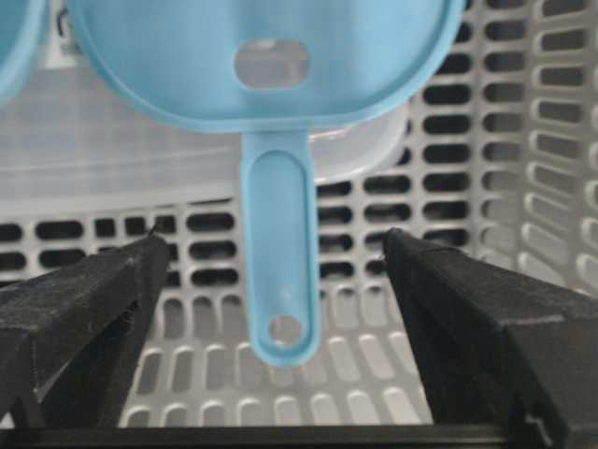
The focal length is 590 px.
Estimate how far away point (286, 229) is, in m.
0.204
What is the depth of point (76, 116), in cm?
19.8
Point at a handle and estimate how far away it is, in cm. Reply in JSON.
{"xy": [281, 262], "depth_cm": 20.6}
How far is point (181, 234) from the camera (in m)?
0.287
